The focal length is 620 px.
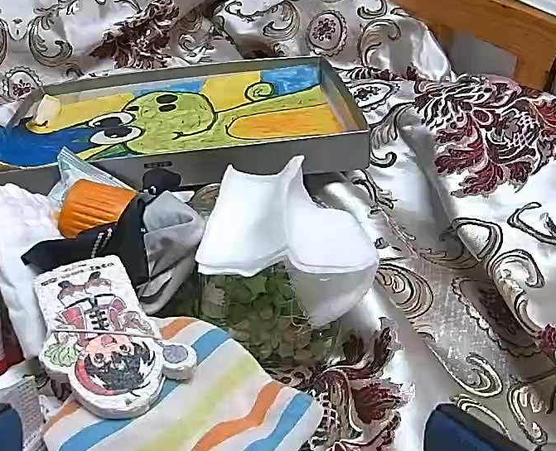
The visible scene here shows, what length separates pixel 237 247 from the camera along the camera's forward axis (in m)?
0.379

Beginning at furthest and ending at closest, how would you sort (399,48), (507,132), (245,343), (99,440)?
(399,48), (507,132), (245,343), (99,440)

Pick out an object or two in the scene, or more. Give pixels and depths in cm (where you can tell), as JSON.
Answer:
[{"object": "striped cloth", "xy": [188, 440], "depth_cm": 29.1}, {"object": "orange cup", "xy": [89, 204], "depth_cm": 37.5}, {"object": "grey tray", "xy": [351, 117]}]

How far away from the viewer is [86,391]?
28.5 centimetres

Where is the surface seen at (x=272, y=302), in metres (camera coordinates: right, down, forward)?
(-0.004, 0.048, 0.385)

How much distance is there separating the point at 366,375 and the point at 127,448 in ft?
0.501

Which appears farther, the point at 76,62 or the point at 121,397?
the point at 76,62

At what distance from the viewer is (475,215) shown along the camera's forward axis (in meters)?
0.499

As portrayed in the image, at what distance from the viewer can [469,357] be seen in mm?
404

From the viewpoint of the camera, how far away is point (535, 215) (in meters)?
0.473

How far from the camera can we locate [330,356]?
373 mm

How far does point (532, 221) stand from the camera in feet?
1.544

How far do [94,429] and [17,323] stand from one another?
78 mm

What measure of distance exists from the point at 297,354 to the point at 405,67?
22.11 inches

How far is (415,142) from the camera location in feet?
2.027

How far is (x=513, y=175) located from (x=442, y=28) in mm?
370

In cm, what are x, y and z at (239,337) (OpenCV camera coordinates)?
(-2.3, 6.6, 36.4)

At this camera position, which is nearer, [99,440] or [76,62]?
[99,440]
